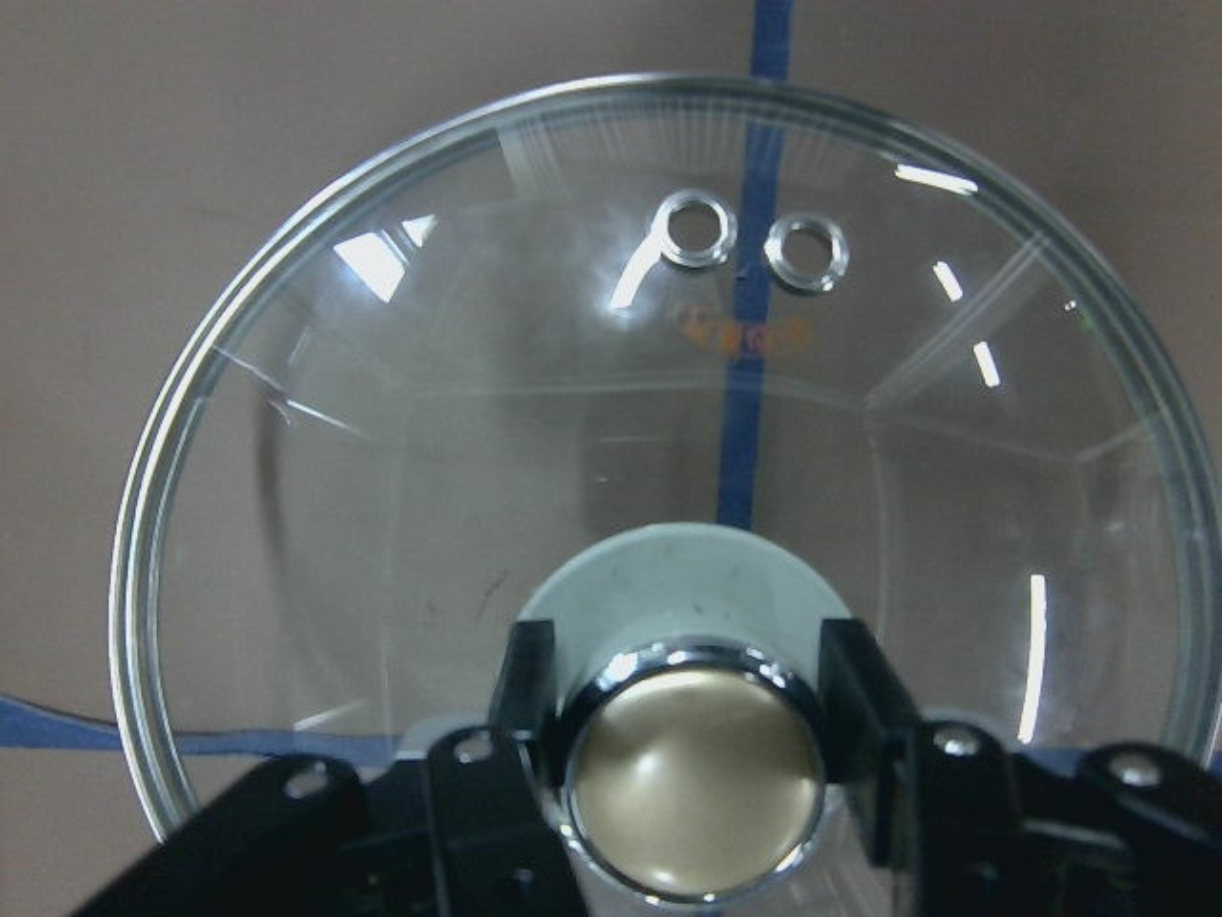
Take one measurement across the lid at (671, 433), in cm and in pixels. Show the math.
True size: about 23.7 cm
Opposite edges: (131, 474), (1184, 396)
Size in pixels = sqrt((1184 - 131)^2 + (474 - 396)^2) = 1056 px
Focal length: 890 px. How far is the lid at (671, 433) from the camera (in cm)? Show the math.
Distance from the camera = focal length * true size / size in pixels = 890 * 23.7 / 1056 = 20.0 cm
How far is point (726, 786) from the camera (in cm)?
14.1
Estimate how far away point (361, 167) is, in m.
0.184
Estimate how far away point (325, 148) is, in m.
0.188
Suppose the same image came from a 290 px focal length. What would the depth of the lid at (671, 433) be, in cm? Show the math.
Distance from the camera = focal length * true size / size in pixels = 290 * 23.7 / 1056 = 6.5 cm
